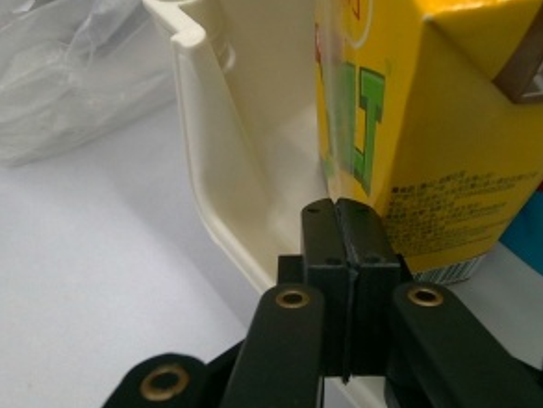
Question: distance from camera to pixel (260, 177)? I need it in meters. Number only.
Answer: 0.156

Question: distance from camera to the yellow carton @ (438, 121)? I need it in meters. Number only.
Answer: 0.073

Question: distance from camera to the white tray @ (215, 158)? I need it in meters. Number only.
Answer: 0.125

